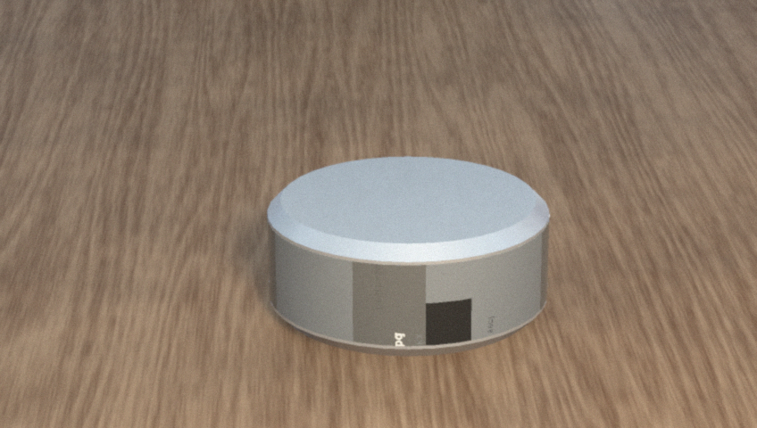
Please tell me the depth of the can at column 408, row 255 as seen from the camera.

about 0.594 meters

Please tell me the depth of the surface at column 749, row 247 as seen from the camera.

about 0.688 meters

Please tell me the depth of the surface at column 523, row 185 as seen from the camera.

about 0.641 meters

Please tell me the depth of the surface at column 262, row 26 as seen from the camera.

about 0.949 meters

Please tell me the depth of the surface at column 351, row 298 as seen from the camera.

about 0.600 meters

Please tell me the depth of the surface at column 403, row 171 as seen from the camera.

about 0.654 meters

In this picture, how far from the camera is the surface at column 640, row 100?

about 0.841 meters

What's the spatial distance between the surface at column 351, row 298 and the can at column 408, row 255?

about 0.022 meters

